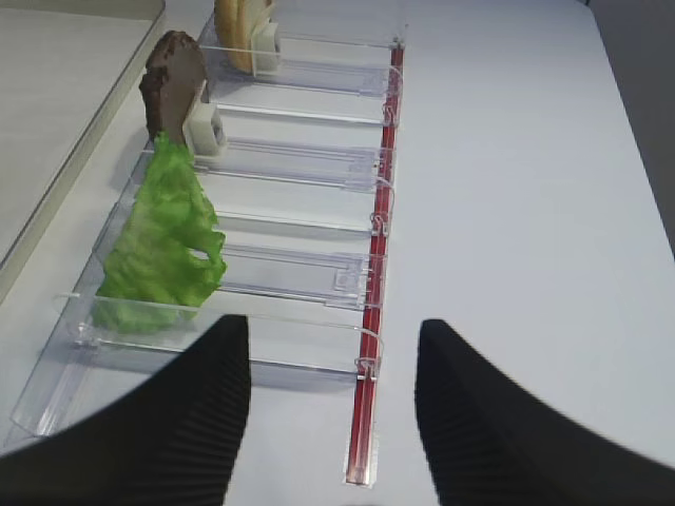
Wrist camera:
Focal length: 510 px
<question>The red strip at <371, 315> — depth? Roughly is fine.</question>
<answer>Somewhere near 13 inches.</answer>
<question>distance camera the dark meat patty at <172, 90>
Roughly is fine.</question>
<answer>About 13 inches.</answer>
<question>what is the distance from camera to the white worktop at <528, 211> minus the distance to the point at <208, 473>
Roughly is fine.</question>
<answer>Approximately 11 inches.</answer>
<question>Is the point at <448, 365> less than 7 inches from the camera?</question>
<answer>Yep.</answer>
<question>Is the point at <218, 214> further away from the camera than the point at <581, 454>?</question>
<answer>Yep.</answer>
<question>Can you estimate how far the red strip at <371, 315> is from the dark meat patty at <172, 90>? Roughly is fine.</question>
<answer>About 8 inches.</answer>
